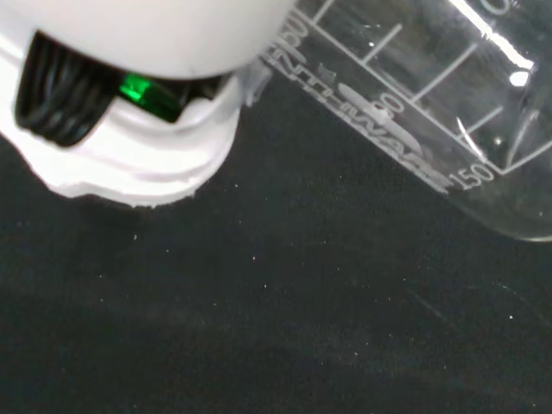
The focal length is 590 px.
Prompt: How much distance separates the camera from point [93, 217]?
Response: 25.2 centimetres

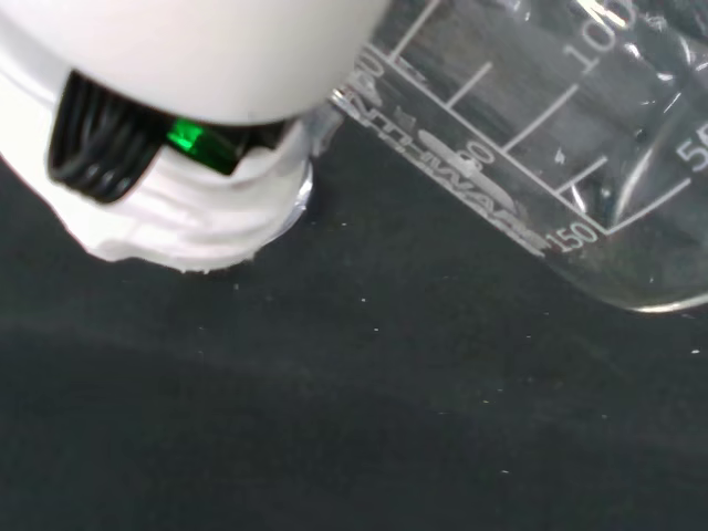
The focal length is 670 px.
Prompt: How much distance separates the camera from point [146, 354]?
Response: 25.7 centimetres

